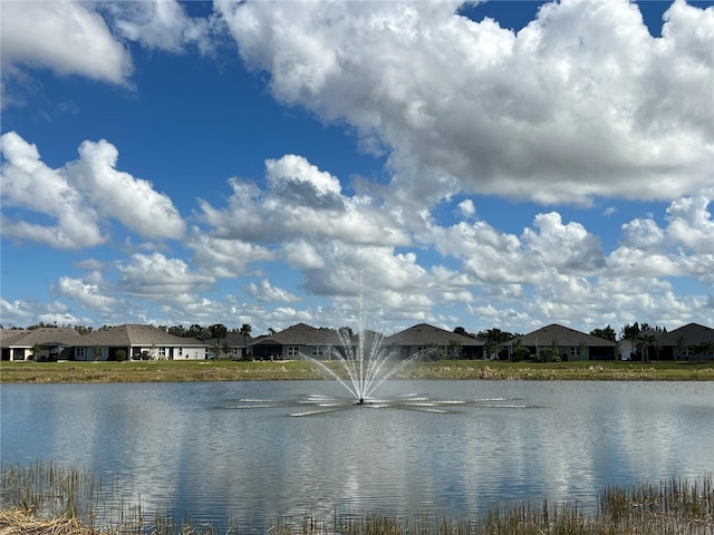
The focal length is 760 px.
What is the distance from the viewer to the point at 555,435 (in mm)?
39031

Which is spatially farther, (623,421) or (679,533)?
(623,421)

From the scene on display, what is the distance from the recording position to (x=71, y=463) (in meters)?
31.5

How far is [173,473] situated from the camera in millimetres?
29078

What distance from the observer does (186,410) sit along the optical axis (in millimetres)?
53219

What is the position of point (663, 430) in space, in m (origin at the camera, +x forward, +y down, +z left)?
(40.56, 8.76, -16.41)

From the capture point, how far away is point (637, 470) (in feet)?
94.6

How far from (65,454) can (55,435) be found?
7.20 meters

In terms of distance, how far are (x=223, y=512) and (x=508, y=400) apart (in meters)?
40.4

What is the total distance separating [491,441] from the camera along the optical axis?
119 feet

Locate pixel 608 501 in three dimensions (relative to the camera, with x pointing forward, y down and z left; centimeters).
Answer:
(2227, 688, -740)

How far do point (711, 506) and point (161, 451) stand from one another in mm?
23073

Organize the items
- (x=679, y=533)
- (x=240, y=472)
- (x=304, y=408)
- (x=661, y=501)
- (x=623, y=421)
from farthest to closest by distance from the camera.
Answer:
(x=304, y=408), (x=623, y=421), (x=240, y=472), (x=661, y=501), (x=679, y=533)

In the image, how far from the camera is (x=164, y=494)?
82.5ft

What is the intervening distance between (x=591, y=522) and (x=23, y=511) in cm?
1539

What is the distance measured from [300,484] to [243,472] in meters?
3.30

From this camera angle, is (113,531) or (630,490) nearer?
(113,531)

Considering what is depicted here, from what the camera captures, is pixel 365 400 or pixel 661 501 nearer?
pixel 661 501

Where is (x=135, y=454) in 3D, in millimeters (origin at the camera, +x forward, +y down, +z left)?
(34031, 8404, 9959)

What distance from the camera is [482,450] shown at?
33.5m

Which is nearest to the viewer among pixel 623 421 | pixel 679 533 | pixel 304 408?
pixel 679 533

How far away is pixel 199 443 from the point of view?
122 feet

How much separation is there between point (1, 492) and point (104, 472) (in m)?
4.70
